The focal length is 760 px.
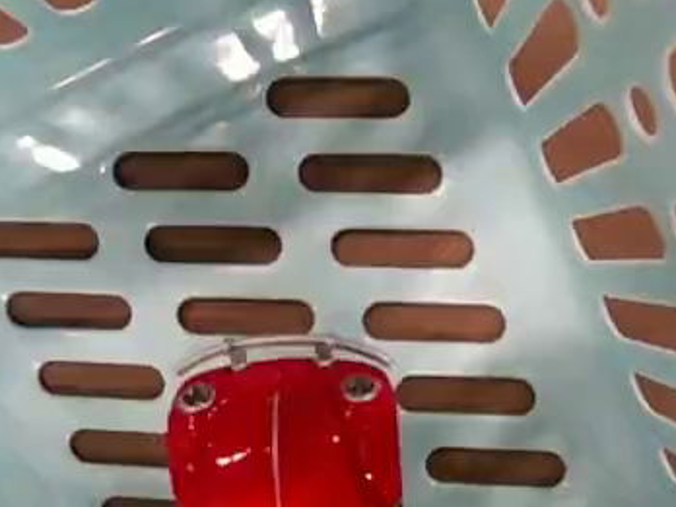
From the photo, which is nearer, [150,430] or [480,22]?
[480,22]

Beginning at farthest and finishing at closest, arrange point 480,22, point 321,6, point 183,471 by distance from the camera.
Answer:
point 321,6
point 480,22
point 183,471

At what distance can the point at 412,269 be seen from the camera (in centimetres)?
20.4

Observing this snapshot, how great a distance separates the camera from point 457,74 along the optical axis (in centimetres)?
20.2

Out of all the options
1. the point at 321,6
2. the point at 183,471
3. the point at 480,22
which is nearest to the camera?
the point at 183,471

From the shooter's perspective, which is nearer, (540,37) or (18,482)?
(540,37)

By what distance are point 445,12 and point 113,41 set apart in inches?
3.42

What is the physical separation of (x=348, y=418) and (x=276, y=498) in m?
0.021

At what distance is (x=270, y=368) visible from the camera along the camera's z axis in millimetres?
146

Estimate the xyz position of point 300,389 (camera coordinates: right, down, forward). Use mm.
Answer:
(-7, 26, 141)

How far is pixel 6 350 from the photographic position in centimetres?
21.6

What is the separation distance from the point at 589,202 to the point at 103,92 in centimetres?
13.1

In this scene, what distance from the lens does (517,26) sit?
0.162 m

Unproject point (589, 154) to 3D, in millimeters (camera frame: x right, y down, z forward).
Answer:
(50, -19, 152)

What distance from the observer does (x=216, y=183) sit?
209 mm

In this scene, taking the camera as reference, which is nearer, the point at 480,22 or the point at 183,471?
the point at 183,471

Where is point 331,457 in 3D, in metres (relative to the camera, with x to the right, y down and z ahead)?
(-0.001, 0.037, 0.132)

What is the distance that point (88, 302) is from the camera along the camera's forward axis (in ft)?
0.700

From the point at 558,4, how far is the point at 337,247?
9.0 cm

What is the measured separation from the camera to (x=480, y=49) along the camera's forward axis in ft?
0.629

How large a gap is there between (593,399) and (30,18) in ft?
0.561

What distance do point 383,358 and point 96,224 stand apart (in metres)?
0.088

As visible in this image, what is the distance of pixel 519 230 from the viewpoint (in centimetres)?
20.1
